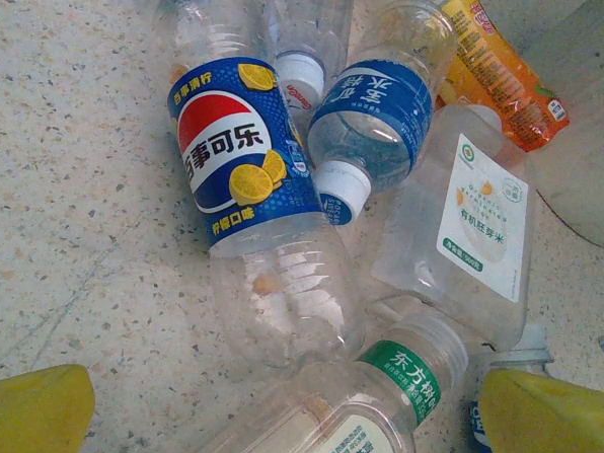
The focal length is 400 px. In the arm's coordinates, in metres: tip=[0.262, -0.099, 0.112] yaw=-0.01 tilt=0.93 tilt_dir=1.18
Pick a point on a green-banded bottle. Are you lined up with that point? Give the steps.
Green-banded bottle: at (361, 426)
Spot straight below the gripper: (186, 389)
Error right in the image ≈ 0.054 m
Error up in the image ≈ -0.012 m
Image right, in the arm's axes = (cos(yaw), sin(yaw)) = (cos(-0.01), sin(-0.01)) = (1.000, -0.010)
Image up, in the arm's axes = (-sin(yaw), cos(yaw)) = (0.010, 1.000)
Move = error right * image right + error up * image up = 0.054 * (1.000, -0.010) + (-0.012) * (0.010, 1.000) = (0.054, -0.013) m
New position = tip + move = (0.262, -0.099) + (0.054, -0.013) = (0.316, -0.112) m
Length of the move = sqrt(0.054^2 + (-0.013)^2) = 0.056 m
Lined up (within 0.02 m)? 0.056 >= 0.02, so no
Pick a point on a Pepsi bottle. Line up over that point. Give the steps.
Pepsi bottle: at (245, 162)
Spot straight below the gripper: (186, 389)
Error right in the image ≈ 0.003 m
Error up in the image ≈ 0.088 m
Image right, in the arm's axes = (cos(yaw), sin(yaw)) = (cos(-0.01), sin(-0.01)) = (1.000, -0.010)
Image up, in the arm's axes = (-sin(yaw), cos(yaw)) = (0.010, 1.000)
Move = error right * image right + error up * image up = 0.003 * (1.000, -0.010) + 0.088 * (0.010, 1.000) = (0.004, 0.088) m
New position = tip + move = (0.262, -0.099) + (0.004, 0.088) = (0.266, -0.011) m
Length of the move = sqrt(0.004^2 + 0.088^2) = 0.088 m
Lined up already (within 0.02 m)? 0.088 >= 0.02, so no
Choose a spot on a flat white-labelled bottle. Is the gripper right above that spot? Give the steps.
Flat white-labelled bottle: at (476, 218)
Spot straight below the gripper: (186, 389)
Error right in the image ≈ 0.143 m
Error up in the image ≈ 0.092 m
Image right, in the arm's axes = (cos(yaw), sin(yaw)) = (cos(-0.01), sin(-0.01)) = (1.000, -0.010)
Image up, in the arm's axes = (-sin(yaw), cos(yaw)) = (0.010, 1.000)
Move = error right * image right + error up * image up = 0.143 * (1.000, -0.010) + 0.092 * (0.010, 1.000) = (0.144, 0.091) m
New position = tip + move = (0.262, -0.099) + (0.144, 0.091) = (0.406, -0.008) m
Length of the move = sqrt(0.144^2 + 0.091^2) = 0.170 m
Lined up (within 0.02 m)? 0.170 >= 0.02, so no
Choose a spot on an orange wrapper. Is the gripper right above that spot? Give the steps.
Orange wrapper: at (503, 71)
Spot straight below the gripper: (186, 389)
Error right in the image ≈ 0.191 m
Error up in the image ≈ 0.215 m
Image right, in the arm's axes = (cos(yaw), sin(yaw)) = (cos(-0.01), sin(-0.01)) = (1.000, -0.010)
Image up, in the arm's axes = (-sin(yaw), cos(yaw)) = (0.010, 1.000)
Move = error right * image right + error up * image up = 0.191 * (1.000, -0.010) + 0.215 * (0.010, 1.000) = (0.193, 0.213) m
New position = tip + move = (0.262, -0.099) + (0.193, 0.213) = (0.455, 0.114) m
Length of the move = sqrt(0.193^2 + 0.213^2) = 0.287 m
Lined up (within 0.02 m)? 0.287 >= 0.02, so no
